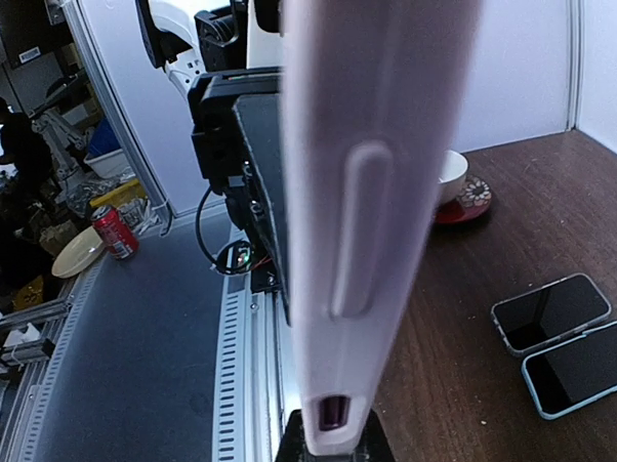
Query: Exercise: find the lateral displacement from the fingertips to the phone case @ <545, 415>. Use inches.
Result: 8.1 right
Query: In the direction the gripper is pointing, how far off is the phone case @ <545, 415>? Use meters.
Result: 0.115
